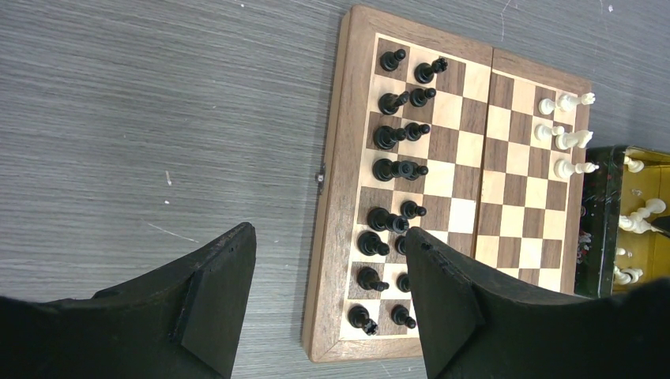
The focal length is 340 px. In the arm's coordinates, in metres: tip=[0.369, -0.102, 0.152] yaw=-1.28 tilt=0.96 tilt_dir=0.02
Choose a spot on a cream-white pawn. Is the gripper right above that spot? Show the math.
Cream-white pawn: pixel (566, 169)
Going straight down, the gripper lands at: (271, 218)
Offset right in the picture ≈ 0.292 m
Offset up in the picture ≈ 0.048 m
Picture right, in the arm's axes = (cos(yaw), sin(yaw)) = (cos(-1.28), sin(-1.28)) = (0.287, -0.958)
Picture up, in the arm's axes = (-sin(yaw), cos(yaw)) = (0.958, 0.287)
Move = offset right · picture right + offset up · picture up = 0.292 · (0.287, -0.958) + 0.048 · (0.958, 0.287) = (0.130, -0.266) m
Goal = tip + move = (0.369, -0.102) + (0.130, -0.266) = (0.499, -0.368) m
Length of the move = √(0.130² + (-0.266)²) = 0.296 m
Lined up (within 0.02 m)? 0.296 ≥ 0.02, so no
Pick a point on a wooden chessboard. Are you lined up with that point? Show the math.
Wooden chessboard: pixel (476, 149)
Going straight down, the gripper lands at: (271, 218)
Offset right in the picture ≈ 0.182 m
Offset up in the picture ≈ 0.063 m
Picture right, in the arm's axes = (cos(yaw), sin(yaw)) = (cos(-1.28), sin(-1.28)) = (0.287, -0.958)
Picture up, in the arm's axes = (-sin(yaw), cos(yaw)) = (0.958, 0.287)
Move = offset right · picture right + offset up · picture up = 0.182 · (0.287, -0.958) + 0.063 · (0.958, 0.287) = (0.113, -0.156) m
Goal = tip + move = (0.369, -0.102) + (0.113, -0.156) = (0.482, -0.258) m
Length of the move = √(0.113² + (-0.156)²) = 0.193 m
Lined up (within 0.02 m)? 0.193 ≥ 0.02, so no
